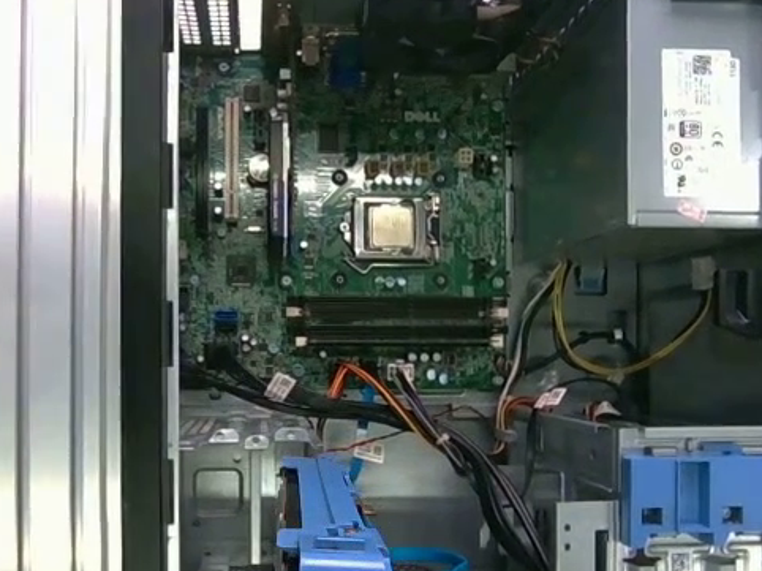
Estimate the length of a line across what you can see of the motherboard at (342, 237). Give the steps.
Actual size ≈ 20.9 cm
Opposite edges: (342, 359), (344, 71)
Size in the image = √((344 - 342)² + (359 - 71)²) = 288 px
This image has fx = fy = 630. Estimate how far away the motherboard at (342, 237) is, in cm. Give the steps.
Distance = focal length · actual size / size in the image = 630 · 20.9 / 288 = 45.7 cm
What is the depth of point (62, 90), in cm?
46.8
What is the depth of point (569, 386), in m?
0.471
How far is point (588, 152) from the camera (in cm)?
36.5
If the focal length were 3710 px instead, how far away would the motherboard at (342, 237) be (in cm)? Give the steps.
Distance = focal length · actual size / size in the image = 3710 · 20.9 / 288 = 269.2 cm
